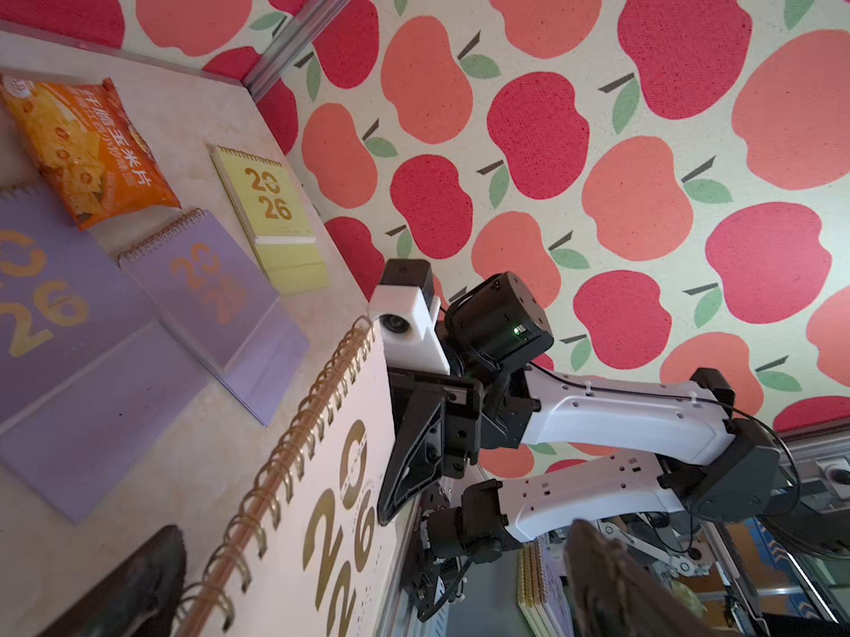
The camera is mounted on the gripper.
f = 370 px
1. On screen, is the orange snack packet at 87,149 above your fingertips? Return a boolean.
True
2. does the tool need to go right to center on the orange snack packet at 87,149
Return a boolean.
False
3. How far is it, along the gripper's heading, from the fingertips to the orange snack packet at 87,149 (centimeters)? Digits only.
29.6
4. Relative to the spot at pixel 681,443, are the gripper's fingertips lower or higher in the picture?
Lower
